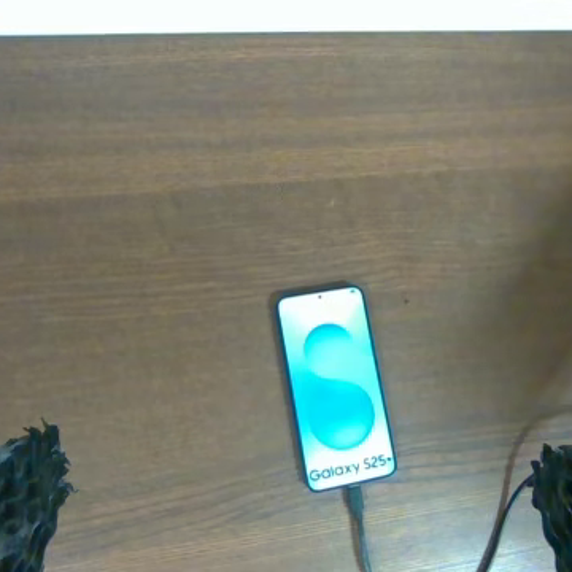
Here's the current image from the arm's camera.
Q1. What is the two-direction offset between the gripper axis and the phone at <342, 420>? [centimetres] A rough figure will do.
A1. Right by 3 centimetres, down by 21 centimetres

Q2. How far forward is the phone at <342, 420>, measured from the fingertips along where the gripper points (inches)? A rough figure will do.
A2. About 10 inches

